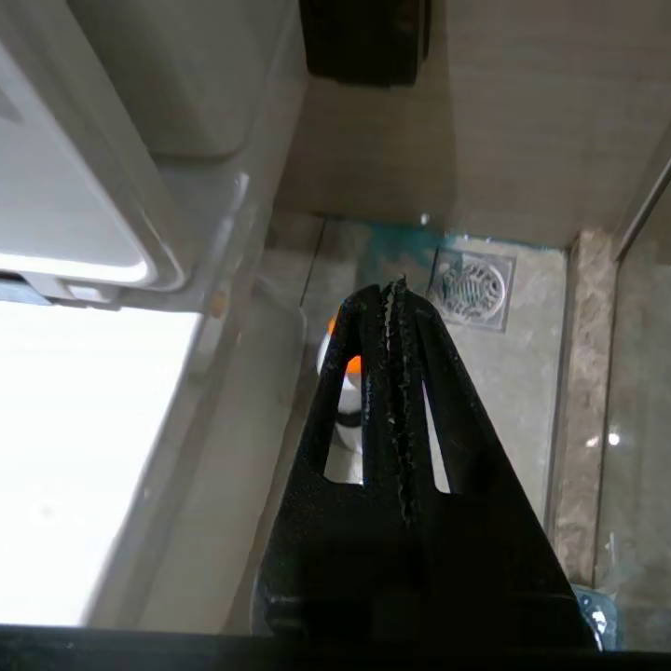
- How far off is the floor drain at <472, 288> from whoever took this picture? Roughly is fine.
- 76 cm.
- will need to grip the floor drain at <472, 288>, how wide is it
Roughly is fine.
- 10 cm.
